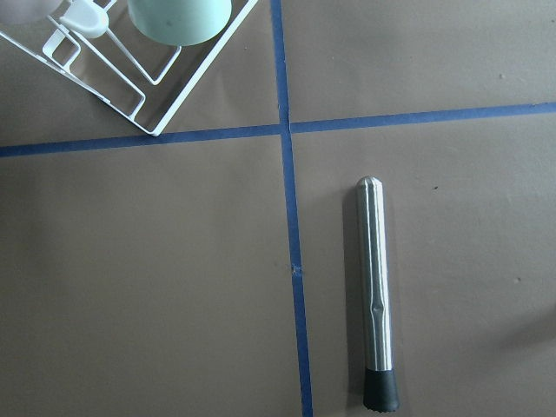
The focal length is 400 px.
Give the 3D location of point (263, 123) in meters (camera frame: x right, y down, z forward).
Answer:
(-0.014, -0.082, 0.380)

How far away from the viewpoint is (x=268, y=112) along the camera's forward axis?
14.96 inches

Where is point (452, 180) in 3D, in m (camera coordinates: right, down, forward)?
(0.162, -0.029, 0.378)

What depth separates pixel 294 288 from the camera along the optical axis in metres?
0.38

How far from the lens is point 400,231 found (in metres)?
0.38

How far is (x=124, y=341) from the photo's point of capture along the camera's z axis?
0.38m

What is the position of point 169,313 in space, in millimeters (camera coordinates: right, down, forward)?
(-102, 96, 380)

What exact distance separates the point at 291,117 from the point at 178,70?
11.5 centimetres

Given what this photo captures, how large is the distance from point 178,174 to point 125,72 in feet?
0.35

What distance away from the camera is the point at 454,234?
37.8 cm

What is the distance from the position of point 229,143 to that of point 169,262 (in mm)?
125

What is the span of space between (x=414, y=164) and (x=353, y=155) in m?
0.06

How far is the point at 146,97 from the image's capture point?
1.248 ft

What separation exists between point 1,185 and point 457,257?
43.6 centimetres

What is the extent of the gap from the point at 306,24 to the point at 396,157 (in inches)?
5.94

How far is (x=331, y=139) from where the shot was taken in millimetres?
379

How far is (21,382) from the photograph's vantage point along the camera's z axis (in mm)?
381

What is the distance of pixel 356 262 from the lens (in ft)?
1.24
